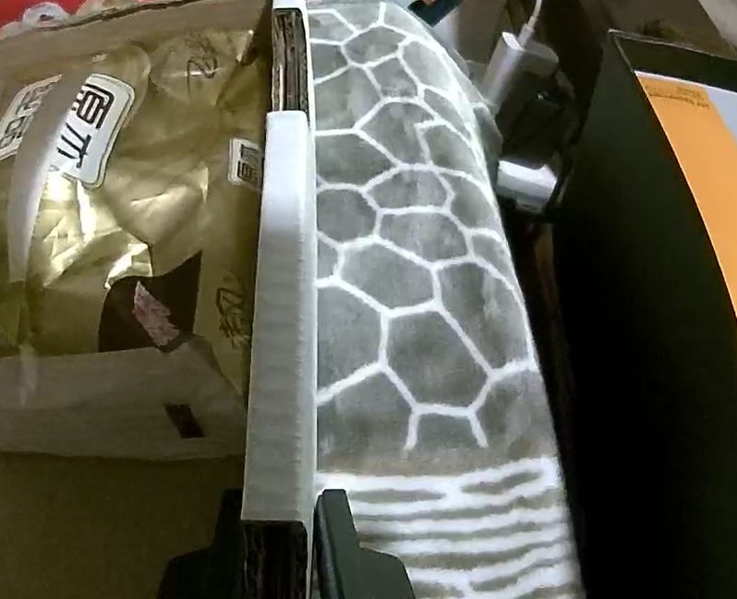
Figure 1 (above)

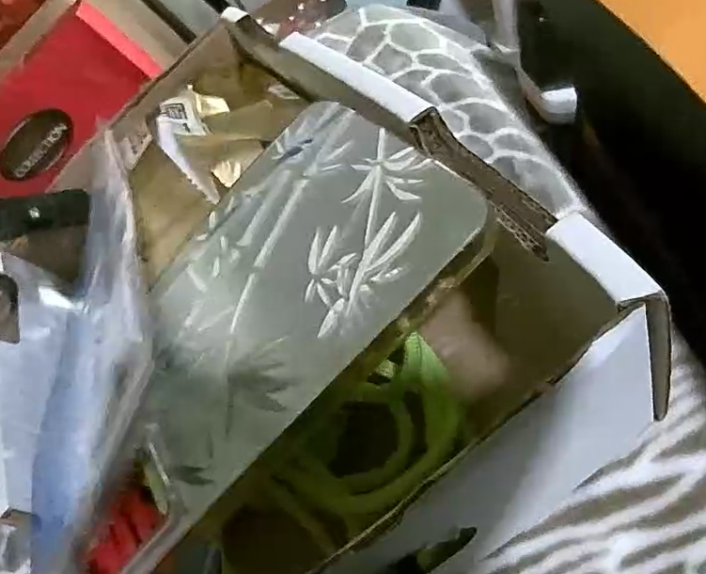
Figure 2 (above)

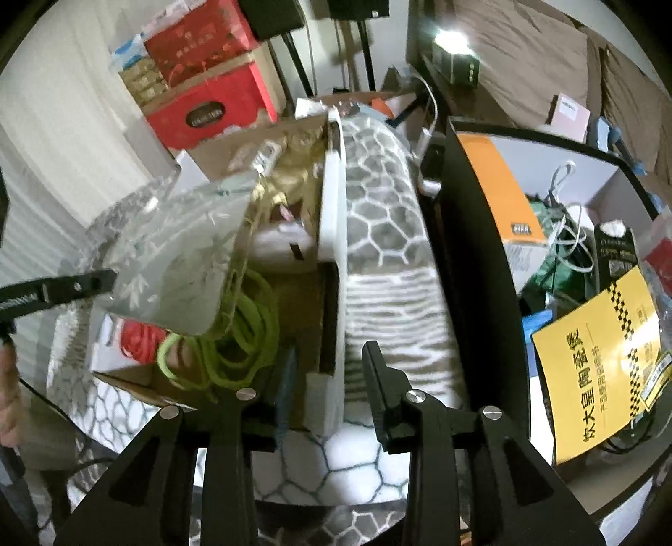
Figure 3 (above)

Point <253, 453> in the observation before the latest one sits 11.5 cm from the camera.
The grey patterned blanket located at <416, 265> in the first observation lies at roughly 18.1 cm from the camera.
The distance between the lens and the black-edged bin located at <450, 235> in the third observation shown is 24.0 cm.
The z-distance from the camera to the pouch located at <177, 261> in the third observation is 9.8 cm.
